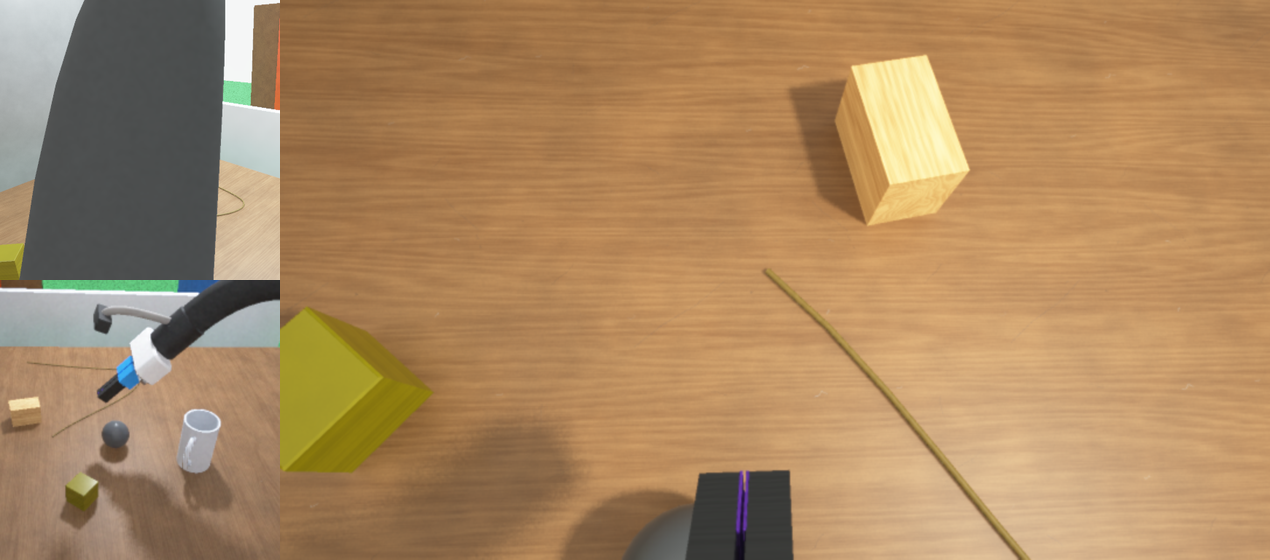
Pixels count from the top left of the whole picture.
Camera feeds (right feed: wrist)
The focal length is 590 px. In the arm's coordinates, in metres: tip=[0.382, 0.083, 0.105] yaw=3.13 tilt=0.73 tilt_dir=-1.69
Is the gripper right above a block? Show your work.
Block: pixel (338, 394)
Where the gripper would land if it went straight down: (737, 495)
Error right in the image: about -0.139 m
Error up in the image: about 0.039 m
Image right, in the arm's axes = (cos(yaw), sin(yaw)) = (cos(3.13), sin(3.13)) = (-1.000, 0.012)
Image up, in the arm's axes = (-sin(yaw), cos(yaw)) = (-0.012, -1.000)
Move = error right * image right + error up * image up = -0.139 * (-1.000, 0.012) + 0.039 * (-0.012, -1.000) = (0.139, -0.041) m
New position = tip + move = (0.382, 0.083) + (0.139, -0.041) = (0.521, 0.042) m
Distance to move = sqrt(0.139^2 + (-0.041)^2) = 0.145 m
Lined up (within 0.02 m)? 0.145 >= 0.02, so no
